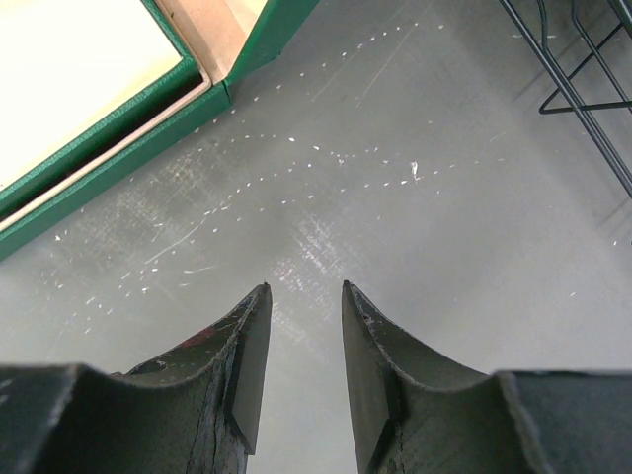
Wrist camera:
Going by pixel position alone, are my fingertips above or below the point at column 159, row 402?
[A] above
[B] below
A
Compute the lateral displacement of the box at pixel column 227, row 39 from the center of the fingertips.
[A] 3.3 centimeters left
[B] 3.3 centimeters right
A
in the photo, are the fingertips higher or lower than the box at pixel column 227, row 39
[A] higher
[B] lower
B
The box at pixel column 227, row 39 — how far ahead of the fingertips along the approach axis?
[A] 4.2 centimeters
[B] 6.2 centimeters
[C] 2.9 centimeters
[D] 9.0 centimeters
D
